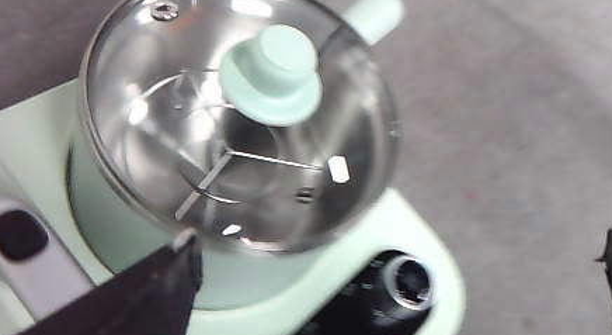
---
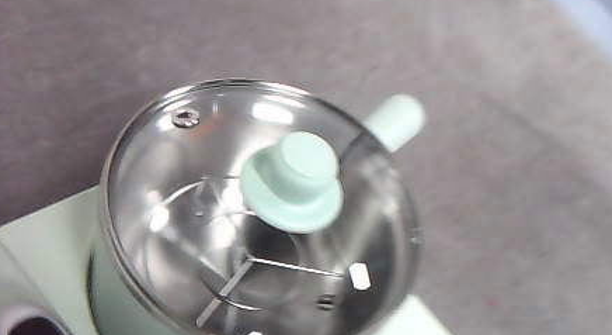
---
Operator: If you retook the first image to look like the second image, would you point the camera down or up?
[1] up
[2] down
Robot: [1] up
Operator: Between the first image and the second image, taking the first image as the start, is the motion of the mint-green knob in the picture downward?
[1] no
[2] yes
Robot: [2] yes
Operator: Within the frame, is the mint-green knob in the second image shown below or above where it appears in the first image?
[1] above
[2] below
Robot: [2] below
